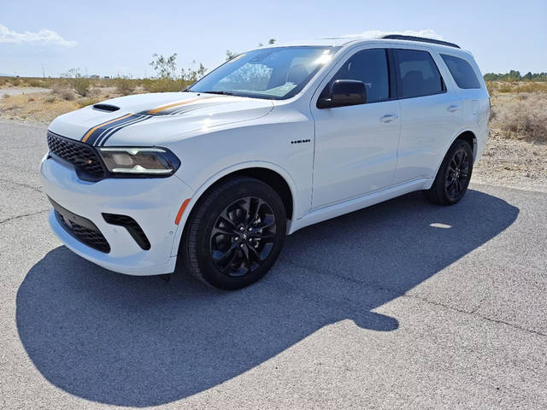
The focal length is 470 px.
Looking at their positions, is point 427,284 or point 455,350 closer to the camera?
point 455,350

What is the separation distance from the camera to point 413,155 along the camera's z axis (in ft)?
15.7

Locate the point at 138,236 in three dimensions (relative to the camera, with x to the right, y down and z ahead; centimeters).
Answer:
(-86, 20, 299)

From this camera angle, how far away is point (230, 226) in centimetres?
333

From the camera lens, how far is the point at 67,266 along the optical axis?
12.5ft

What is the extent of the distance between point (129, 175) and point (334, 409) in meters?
1.81

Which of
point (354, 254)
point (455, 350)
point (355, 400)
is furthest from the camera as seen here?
point (354, 254)

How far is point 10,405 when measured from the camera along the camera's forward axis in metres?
2.30

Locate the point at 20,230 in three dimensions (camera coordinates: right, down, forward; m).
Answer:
(-2.49, 0.25, 4.59)

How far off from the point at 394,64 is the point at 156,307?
3162 millimetres

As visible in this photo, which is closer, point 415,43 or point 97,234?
point 97,234

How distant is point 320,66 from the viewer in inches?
153

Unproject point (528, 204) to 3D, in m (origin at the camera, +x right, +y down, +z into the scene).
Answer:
(3.24, -0.01, 5.93)

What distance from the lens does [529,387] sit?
97.5 inches

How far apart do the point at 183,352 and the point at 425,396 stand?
1.36 metres

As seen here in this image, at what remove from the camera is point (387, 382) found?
250 cm

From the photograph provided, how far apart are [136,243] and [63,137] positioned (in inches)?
39.8

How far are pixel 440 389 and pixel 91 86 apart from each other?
148ft

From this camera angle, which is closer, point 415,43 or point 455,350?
point 455,350

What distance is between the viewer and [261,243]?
3596mm

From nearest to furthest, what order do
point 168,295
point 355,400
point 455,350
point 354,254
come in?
point 355,400
point 455,350
point 168,295
point 354,254

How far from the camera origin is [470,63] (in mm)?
5816

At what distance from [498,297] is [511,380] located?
1046 mm
